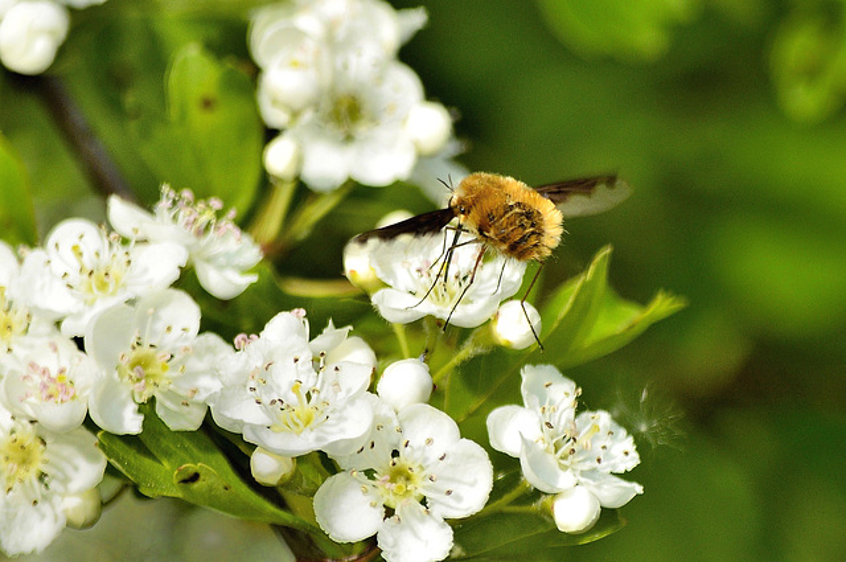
How far from the camera would you say the white flower seen at (298, 389) is?
It's 12.2 cm away.
How far from the camera would you say the bee fly is?
It's 13.4 cm away.
How far from the camera would you say the green leaf seen at (563, 344) is?
It's 12.7 cm away.
How far from the camera would you say the spot at (590, 474) is?
It's 12.5 cm away.
